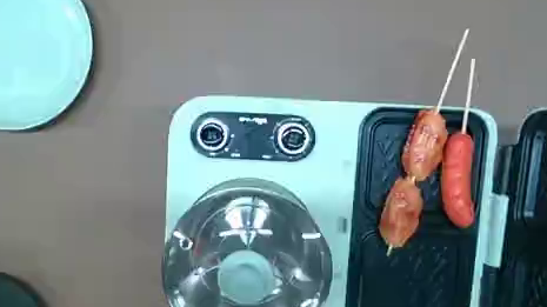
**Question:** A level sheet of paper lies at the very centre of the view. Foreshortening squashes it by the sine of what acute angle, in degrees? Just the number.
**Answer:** 86

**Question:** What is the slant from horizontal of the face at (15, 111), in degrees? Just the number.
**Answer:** 20

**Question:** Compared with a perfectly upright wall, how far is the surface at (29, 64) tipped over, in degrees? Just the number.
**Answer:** 89

